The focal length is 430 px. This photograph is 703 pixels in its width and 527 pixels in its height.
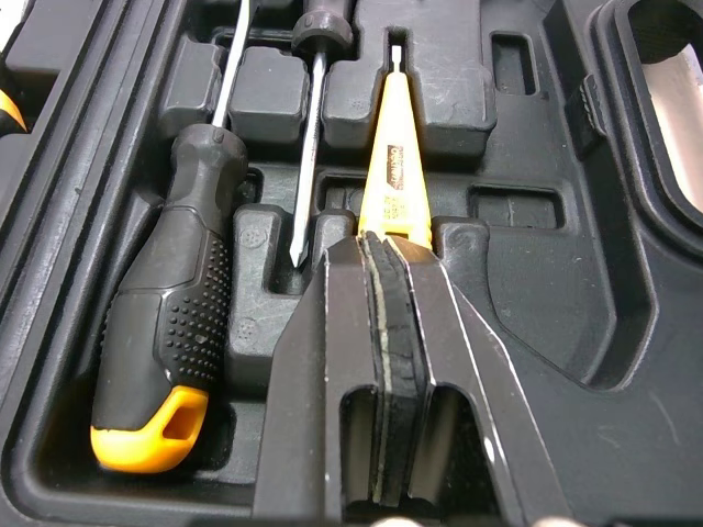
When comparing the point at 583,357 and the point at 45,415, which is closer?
the point at 45,415

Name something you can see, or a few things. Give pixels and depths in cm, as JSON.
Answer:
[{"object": "yellow tester screwdriver", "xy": [395, 175], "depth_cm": 10.8}]

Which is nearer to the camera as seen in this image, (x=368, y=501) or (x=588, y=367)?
(x=368, y=501)

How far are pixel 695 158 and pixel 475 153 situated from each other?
7.1 cm

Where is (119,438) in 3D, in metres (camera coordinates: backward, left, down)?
(-0.081, 0.043, 0.034)

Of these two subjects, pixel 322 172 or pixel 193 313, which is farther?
pixel 322 172

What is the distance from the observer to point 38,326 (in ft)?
0.289

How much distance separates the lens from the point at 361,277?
2.76 inches

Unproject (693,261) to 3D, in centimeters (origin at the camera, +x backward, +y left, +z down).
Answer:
(-11.0, -8.9, 0.1)

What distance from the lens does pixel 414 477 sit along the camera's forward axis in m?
0.064

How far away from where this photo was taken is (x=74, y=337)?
3.57 inches

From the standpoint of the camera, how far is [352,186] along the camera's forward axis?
0.129m

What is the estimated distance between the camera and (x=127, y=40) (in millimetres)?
129

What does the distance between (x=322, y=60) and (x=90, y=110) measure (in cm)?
6.8

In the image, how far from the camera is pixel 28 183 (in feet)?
0.337

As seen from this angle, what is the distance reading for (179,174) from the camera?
11.2cm

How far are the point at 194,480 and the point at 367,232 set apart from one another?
0.215ft

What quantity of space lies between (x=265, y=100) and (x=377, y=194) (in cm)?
4.7
